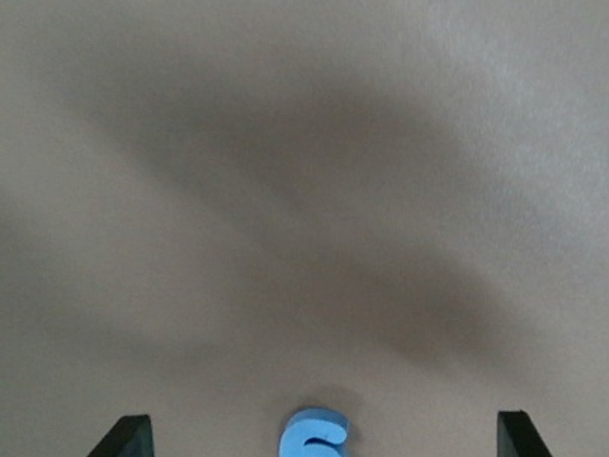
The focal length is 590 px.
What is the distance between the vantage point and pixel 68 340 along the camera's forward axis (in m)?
0.218

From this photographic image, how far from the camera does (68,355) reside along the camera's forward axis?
8.61 inches

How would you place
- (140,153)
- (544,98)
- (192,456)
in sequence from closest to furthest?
(544,98) → (140,153) → (192,456)

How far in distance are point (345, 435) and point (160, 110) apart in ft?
0.411

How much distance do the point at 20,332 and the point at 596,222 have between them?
0.203 m

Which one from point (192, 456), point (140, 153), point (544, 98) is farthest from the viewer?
point (192, 456)

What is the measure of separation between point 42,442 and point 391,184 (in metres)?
0.160

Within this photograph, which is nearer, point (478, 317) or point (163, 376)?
point (478, 317)

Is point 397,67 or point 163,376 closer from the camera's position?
point 397,67

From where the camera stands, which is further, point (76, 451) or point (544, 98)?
point (76, 451)

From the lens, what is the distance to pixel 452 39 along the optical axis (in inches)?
6.90

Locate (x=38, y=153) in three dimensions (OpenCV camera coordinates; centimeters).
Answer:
(-8.9, -2.6, 20.5)

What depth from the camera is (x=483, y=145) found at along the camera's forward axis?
7.09 inches

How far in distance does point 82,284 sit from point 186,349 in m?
0.043

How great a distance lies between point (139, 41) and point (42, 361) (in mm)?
119

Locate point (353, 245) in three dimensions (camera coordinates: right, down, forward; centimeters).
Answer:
(1.7, 0.5, 19.4)

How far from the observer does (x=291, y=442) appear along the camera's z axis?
0.204 m

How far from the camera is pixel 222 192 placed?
197mm

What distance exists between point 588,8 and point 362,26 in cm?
6.9

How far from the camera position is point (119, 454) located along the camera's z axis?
135 mm

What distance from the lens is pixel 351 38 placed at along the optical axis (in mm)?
180

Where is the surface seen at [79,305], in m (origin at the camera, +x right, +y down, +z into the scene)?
(-0.078, 0.027, 0.214)

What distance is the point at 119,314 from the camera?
21.2cm
